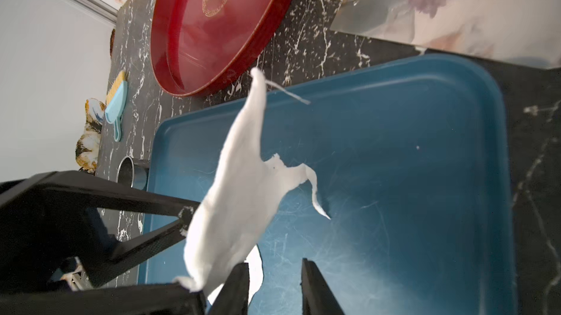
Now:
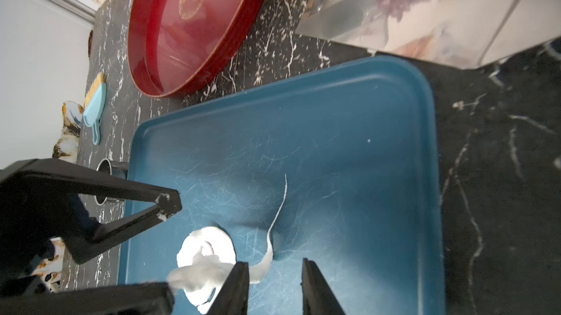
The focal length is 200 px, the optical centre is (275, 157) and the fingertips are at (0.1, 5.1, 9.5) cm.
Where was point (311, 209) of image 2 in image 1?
[348, 219]
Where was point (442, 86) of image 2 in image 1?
[509, 88]
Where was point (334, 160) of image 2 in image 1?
[375, 167]
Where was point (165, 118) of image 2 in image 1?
[187, 117]
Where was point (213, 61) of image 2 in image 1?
[240, 59]
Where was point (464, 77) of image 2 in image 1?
[539, 78]
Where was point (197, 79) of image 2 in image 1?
[222, 78]
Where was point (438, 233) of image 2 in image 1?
[510, 257]
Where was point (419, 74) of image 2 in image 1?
[486, 75]
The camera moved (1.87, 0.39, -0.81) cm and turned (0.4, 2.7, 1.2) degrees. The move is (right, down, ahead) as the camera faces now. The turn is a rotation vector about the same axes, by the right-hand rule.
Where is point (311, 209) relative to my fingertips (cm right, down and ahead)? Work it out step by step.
In image 1: (348, 219)
Lens distortion: small
Corrected for the turn = (348, 219) rotated by (-0.4, -2.7, -1.2) degrees = (339, 218)
Disparity in x = 339 - 311 = 28 px
Pixels from centre = 339 - 275 = 64 px
Depth = (focal length · move right - pixels from centre · move ahead) / disparity = (200 · 1.87 - 64 · (-0.81)) / 28 = (374 - (-51.84)) / 28 = 425.84 / 28 = 15.2 cm
Right of the camera ≈ 2.7 cm
Down from the camera ≈ 3.7 cm
Offset = (right, down, depth) - fingertips = (2.7, 3.7, 15.2) - (0.1, 5.1, 9.5) = (2.6, -1.4, 5.7) cm
Between the fingers? no
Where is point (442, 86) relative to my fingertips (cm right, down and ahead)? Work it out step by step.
In image 1: (509, 88)
Lens distortion: small
Corrected for the turn = (509, 88) rotated by (-0.4, -2.7, -1.2) degrees = (486, 89)
Disparity in x = 486 - 442 = 44 px
Pixels from centre = 486 - 275 = 211 px
Depth = (focal length · move right - pixels from centre · move ahead) / disparity = (200 · 1.87 - 211 · (-0.81)) / 44 = (374 - (-170.91)) / 44 = 544.91 / 44 = 12.4 cm
Right of the camera ≈ 10.4 cm
Down from the camera ≈ -4.1 cm
Offset = (right, down, depth) - fingertips = (10.4, -4.1, 12.4) - (0.1, 5.1, 9.5) = (10.3, -9.2, 2.9) cm
Between the fingers? no
